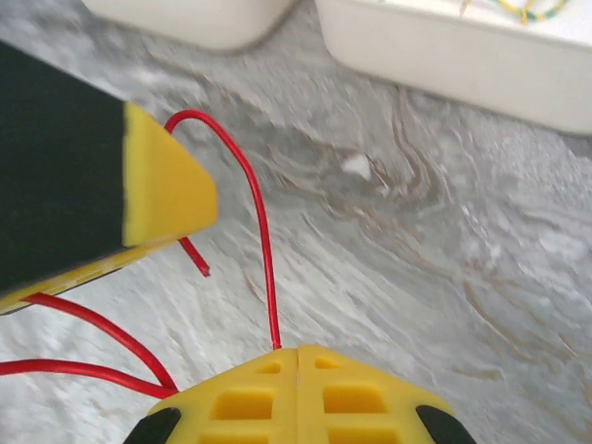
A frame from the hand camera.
please estimate depth for the tabletop @ (447, 260)
Use a full sentence.
Relative to the camera, the tabletop @ (447, 260) sits at a depth of 9.0 in.
Tell me how far into the scene the surface at (405, 187) sits, measured from the camera. Use a full sentence.
Along the camera's viewing axis, the surface at (405, 187) is 10.1 in out.
Is the surface at (191, 238) set back farther from the camera than the surface at (316, 352)? Write 1 for yes and 0 for no.
1
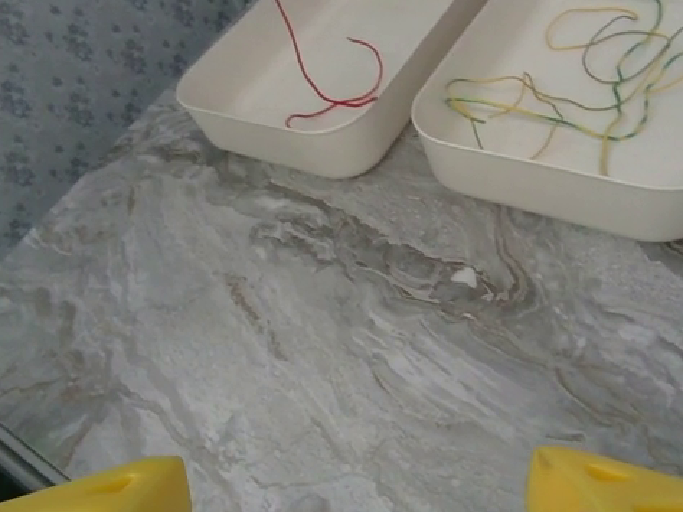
please estimate depth for the small white fleck @ (463, 276)
Use a full sentence.
Relative to the camera, the small white fleck @ (463, 276) sits at a depth of 18.3 in.
Tell me how far into the scene the surface at (643, 36) sits, measured from the camera. Use a full sentence.
Along the camera's viewing axis, the surface at (643, 36) is 22.2 in out.
Is the surface at (110, 134) set back farther from the camera than the surface at (18, 28)? Write 1 for yes and 0 for no.
1
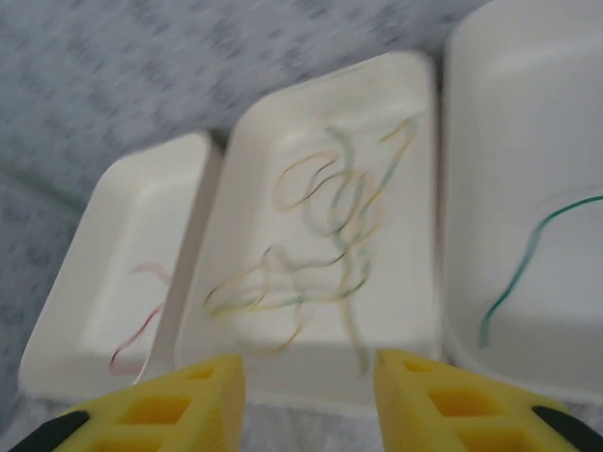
please estimate depth for the surface at (234, 408)
Use a full sentence.
Relative to the camera, the surface at (234, 408) sits at a depth of 3.3 in.
Tell me how far into the scene the surface at (229, 97) sits, measured from the camera. Use a full sentence.
Along the camera's viewing axis, the surface at (229, 97) is 20.3 in out.
Is the surface at (199, 311) set back farther from the camera than the surface at (144, 113)? Write 1 for yes and 0 for no.
0
